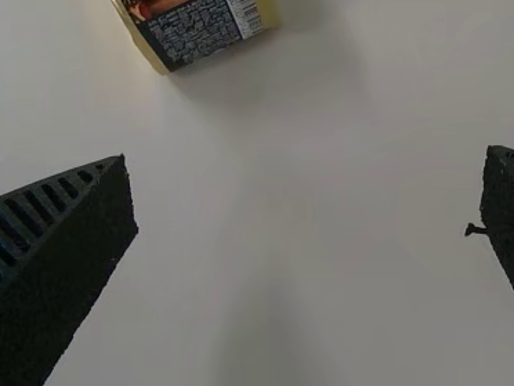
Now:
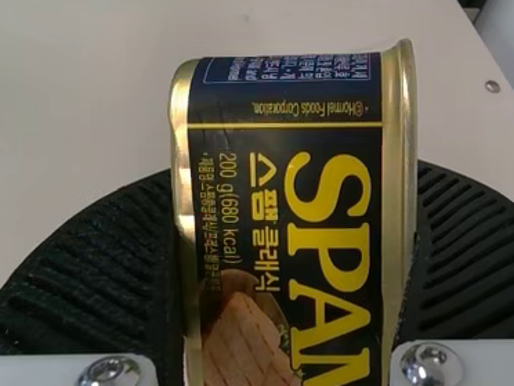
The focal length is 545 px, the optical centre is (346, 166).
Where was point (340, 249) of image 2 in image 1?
moved
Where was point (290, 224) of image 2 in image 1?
moved
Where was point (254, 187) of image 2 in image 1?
moved
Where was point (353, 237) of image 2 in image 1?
moved
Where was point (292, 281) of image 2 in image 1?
moved
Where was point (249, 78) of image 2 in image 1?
moved
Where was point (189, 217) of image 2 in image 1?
moved
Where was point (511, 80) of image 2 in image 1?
out of view
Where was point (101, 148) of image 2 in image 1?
out of view
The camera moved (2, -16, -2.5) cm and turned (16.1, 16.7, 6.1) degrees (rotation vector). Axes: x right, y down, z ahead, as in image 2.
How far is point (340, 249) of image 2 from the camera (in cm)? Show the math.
Match in image 1: it moved, so can't triangulate
Depth by eye ≈ 9.7 cm
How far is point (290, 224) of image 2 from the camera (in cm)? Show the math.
Match in image 1: it moved, so can't triangulate
Depth by eye ≈ 9.7 cm
